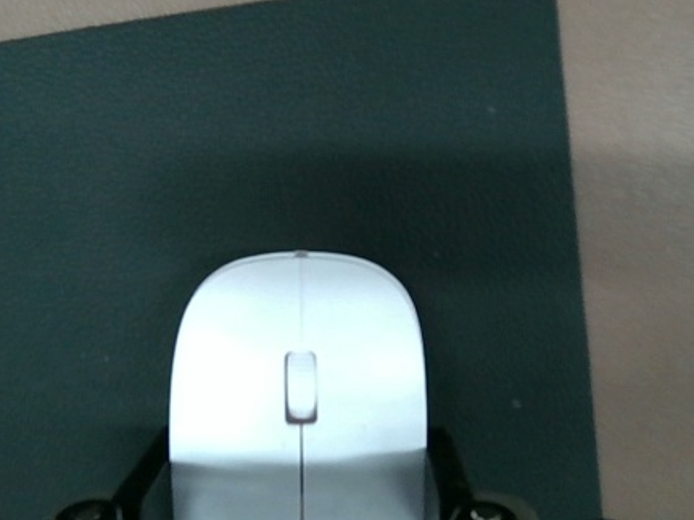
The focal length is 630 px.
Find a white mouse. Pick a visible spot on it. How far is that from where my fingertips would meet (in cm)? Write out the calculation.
Where the fingertips would meet: pixel (304, 481), depth ≈ 16.4 cm
White mouse: pixel (300, 398), depth ≈ 13.6 cm
Ahead = object depth - fingertip depth = 13.6 - 16.4 = -2.8 cm
Right of the fingertips ≈ 0.1 cm
Down from the fingertips ≈ -2.9 cm
Straight-line distance = √(ahead² + right² + down²) = √((-2.8)² + 0.1² + (-2.9)²) = 4.0 cm
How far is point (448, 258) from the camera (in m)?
0.15
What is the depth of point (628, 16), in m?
0.14
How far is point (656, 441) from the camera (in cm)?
15.9
